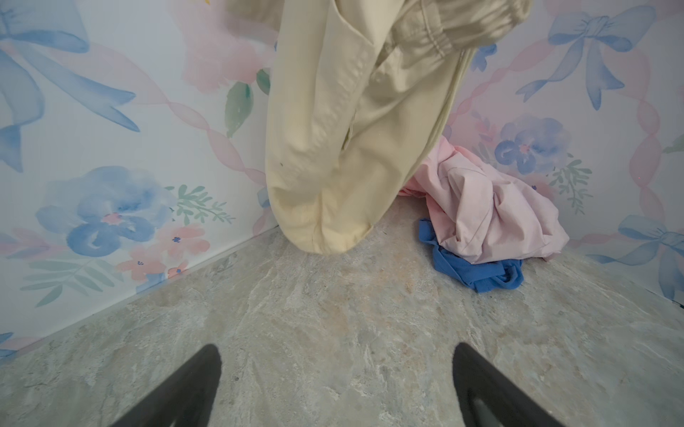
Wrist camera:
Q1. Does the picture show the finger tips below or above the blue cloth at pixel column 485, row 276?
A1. The finger tips appear below the blue cloth at pixel column 485, row 276 in the picture.

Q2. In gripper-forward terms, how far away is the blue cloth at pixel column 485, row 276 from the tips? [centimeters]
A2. Looks like 27.9cm.

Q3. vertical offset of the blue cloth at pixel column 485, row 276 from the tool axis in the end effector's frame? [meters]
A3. You'd move 0.197m down.

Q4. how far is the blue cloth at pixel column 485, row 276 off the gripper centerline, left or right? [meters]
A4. About 0.275m right.

